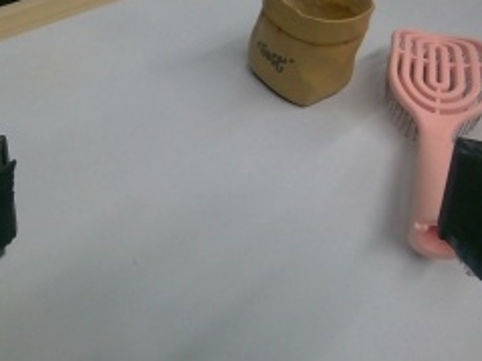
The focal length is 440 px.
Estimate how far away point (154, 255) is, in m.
0.247
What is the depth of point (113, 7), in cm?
44.3
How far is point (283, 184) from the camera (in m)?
0.287
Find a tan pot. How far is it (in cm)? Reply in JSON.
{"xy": [307, 35], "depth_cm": 29.8}
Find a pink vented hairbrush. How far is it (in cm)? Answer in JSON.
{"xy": [440, 71], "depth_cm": 33.2}
